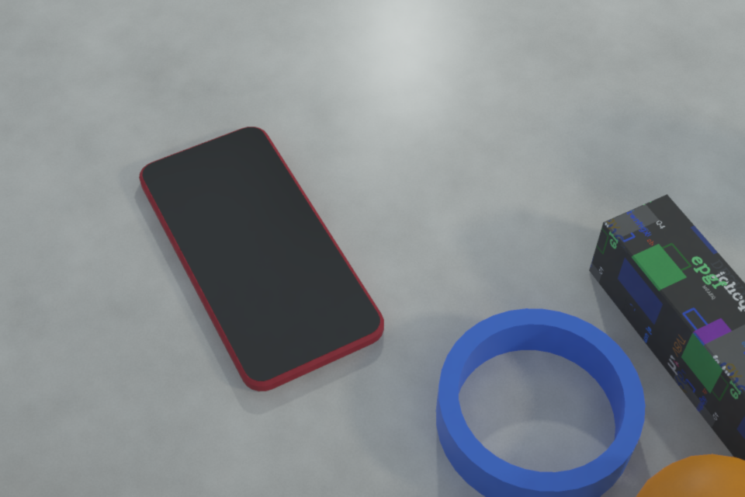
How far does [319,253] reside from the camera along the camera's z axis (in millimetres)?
558

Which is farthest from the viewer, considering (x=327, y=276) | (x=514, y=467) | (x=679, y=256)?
(x=327, y=276)

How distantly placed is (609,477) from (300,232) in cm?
20.1

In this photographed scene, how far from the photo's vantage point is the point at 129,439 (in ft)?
1.65

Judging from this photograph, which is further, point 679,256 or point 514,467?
point 679,256

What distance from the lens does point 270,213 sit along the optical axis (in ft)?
1.88

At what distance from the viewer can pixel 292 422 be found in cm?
51.0

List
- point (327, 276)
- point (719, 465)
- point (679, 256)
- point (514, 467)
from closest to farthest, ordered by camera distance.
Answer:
1. point (719, 465)
2. point (514, 467)
3. point (679, 256)
4. point (327, 276)

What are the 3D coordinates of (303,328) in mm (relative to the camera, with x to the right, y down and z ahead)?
(-34, 39, 531)

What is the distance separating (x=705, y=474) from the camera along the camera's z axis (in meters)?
0.43

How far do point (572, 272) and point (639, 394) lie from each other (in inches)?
3.55

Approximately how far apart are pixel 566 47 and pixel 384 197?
0.16m

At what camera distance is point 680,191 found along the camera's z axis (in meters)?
0.59

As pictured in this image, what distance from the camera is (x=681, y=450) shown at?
503 mm

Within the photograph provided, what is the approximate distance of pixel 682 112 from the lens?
0.63 metres

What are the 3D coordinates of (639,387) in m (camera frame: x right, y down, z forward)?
(0.122, 0.064, 0.495)

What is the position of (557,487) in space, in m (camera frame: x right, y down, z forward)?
(0.080, 0.103, 0.466)

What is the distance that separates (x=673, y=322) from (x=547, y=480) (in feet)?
0.33

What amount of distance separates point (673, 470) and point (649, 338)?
0.10m

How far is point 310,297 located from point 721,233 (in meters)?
0.22

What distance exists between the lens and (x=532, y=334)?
1.712ft

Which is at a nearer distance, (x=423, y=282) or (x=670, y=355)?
(x=670, y=355)

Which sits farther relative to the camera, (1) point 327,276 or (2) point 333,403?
(1) point 327,276
